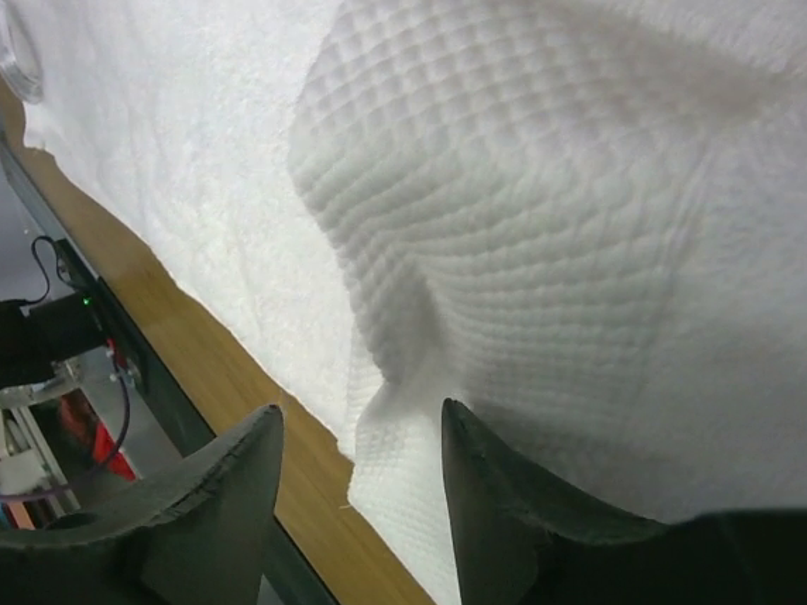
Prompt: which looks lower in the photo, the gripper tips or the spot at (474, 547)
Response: the spot at (474, 547)

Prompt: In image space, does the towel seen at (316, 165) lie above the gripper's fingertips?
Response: yes

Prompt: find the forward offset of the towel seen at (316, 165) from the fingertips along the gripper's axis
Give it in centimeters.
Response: about 1.8 centimeters

